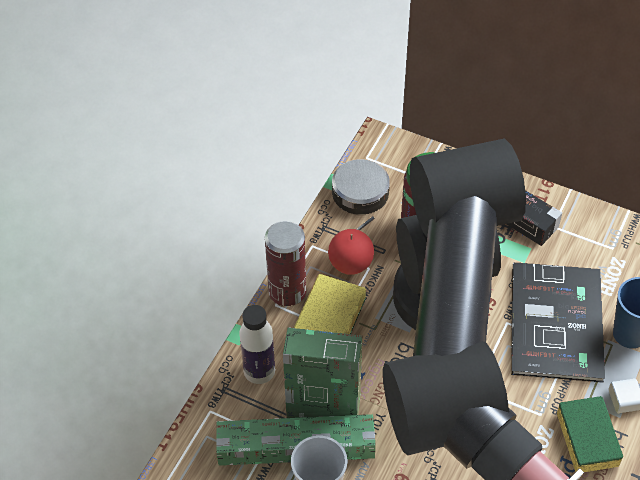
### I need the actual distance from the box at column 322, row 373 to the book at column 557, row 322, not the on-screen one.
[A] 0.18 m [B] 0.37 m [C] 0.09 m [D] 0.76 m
B

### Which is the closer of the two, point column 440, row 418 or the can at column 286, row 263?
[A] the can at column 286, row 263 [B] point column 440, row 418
B

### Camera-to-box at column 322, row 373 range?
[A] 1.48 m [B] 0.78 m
A

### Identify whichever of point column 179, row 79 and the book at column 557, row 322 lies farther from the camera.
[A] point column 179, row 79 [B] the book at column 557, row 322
A

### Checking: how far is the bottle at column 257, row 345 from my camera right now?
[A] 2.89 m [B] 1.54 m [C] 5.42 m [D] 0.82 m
B

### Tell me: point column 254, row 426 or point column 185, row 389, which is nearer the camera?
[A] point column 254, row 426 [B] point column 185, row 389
A

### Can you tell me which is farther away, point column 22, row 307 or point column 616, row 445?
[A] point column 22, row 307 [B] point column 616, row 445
A

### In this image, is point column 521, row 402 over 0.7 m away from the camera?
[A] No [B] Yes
B

